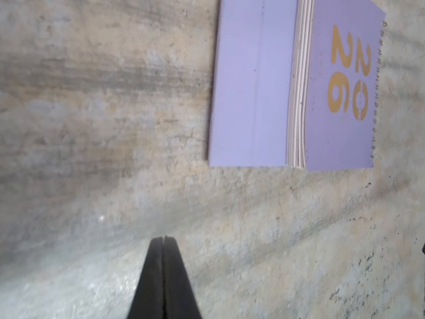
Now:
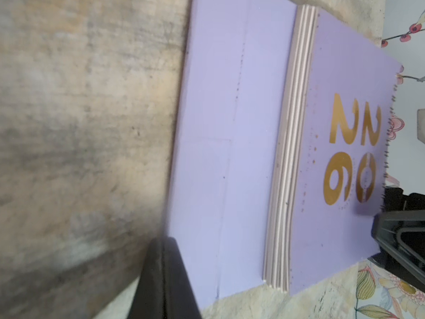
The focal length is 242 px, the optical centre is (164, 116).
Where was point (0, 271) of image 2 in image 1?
[113, 63]
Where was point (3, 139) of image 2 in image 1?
out of view
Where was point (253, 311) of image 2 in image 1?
[283, 209]
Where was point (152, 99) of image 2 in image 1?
out of view
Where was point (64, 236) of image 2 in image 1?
[143, 61]
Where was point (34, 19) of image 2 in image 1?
out of view
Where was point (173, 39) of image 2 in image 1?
out of view
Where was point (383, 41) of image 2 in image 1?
out of view
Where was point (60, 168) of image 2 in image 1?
[142, 18]
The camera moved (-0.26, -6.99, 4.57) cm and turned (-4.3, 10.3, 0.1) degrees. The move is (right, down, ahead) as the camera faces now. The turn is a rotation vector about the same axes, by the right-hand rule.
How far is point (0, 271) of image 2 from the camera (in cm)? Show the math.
Match in image 1: (113, 63)
Lens distortion: small, but non-square pixels can throw off triangulation
Estimated depth ≈ 6.3 cm
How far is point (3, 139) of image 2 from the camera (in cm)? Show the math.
Match in image 1: out of view, so can't triangulate
Estimated depth ≈ 6.1 cm
